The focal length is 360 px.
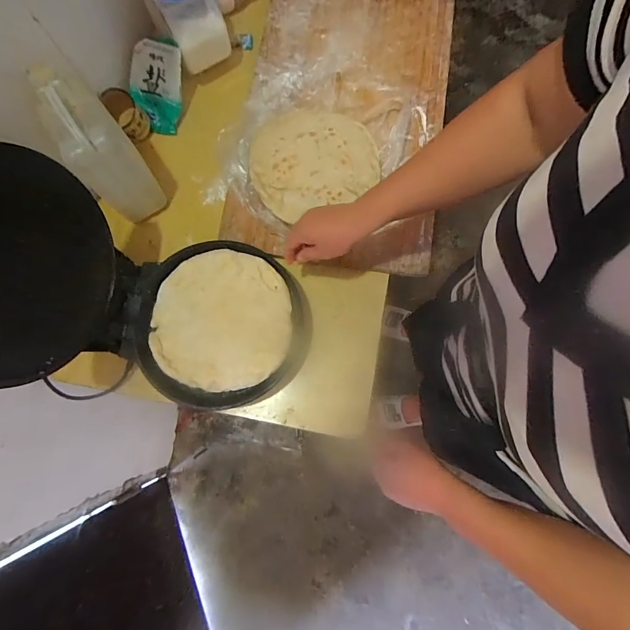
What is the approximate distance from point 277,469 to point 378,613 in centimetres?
59.7

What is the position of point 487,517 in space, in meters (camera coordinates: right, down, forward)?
(0.182, 0.213, 0.379)

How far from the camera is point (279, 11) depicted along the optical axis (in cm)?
81.1

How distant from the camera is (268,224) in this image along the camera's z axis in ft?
2.230

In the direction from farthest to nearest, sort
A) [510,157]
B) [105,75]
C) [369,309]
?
1. [105,75]
2. [369,309]
3. [510,157]

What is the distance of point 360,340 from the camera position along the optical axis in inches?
27.42

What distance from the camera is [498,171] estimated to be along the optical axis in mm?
409

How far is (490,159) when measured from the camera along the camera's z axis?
405 millimetres

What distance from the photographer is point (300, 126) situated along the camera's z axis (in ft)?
2.174

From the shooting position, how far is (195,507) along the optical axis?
4.385ft

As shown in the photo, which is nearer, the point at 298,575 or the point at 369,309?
the point at 369,309

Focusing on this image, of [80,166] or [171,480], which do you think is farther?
[171,480]

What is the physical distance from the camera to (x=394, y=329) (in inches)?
51.79

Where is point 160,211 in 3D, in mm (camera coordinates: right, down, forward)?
(-307, -205, 713)

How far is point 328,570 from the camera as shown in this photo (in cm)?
130.0

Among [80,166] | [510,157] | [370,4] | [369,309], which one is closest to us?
[510,157]

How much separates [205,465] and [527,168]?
4.414ft

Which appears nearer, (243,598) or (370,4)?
(370,4)

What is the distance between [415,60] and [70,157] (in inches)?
27.87

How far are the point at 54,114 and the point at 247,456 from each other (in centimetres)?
117.9

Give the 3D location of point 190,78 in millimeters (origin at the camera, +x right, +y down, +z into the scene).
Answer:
(-269, -512, 775)

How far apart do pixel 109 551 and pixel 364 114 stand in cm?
151.0

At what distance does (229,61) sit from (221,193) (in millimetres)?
324
